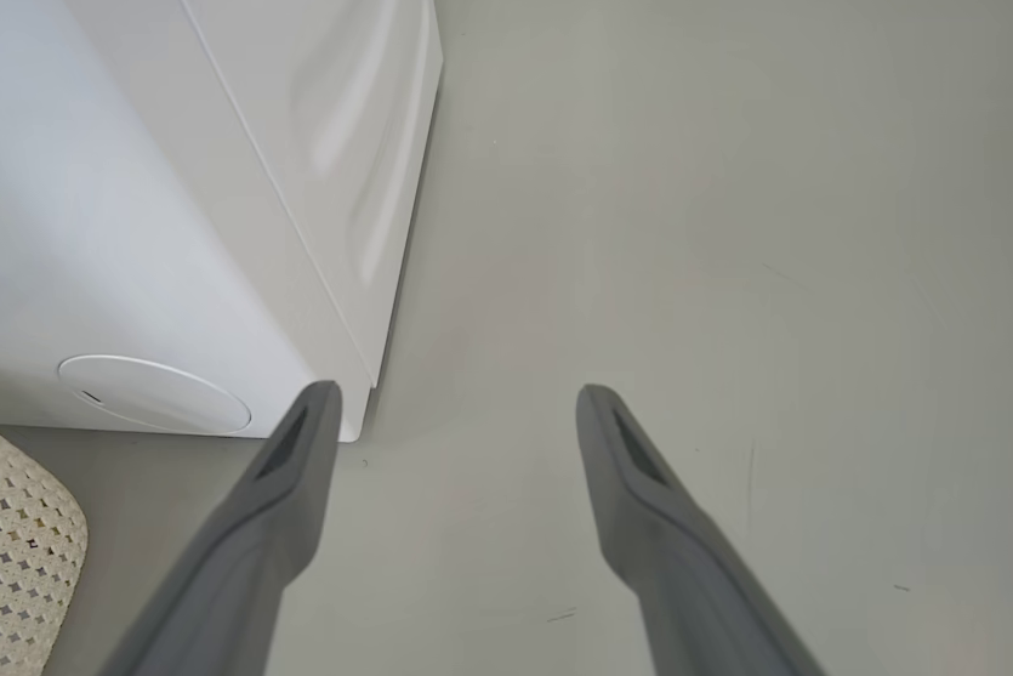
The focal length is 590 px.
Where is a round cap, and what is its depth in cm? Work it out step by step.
Pixel: (152, 396)
Opposite edges: (58, 366), (247, 423)
Span in pixels = sqrt((247 - 58)^2 + (423 - 366)^2) = 197 px
Physical span ≈ 10.4 cm
Distance from the camera = focal length * physical span / span in pixels = 590 * 10.4 / 197 = 31.1 cm
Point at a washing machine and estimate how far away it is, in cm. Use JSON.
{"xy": [27, 109], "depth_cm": 16.1}
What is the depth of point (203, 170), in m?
0.197
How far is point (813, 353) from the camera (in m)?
0.359
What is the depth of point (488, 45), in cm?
59.7
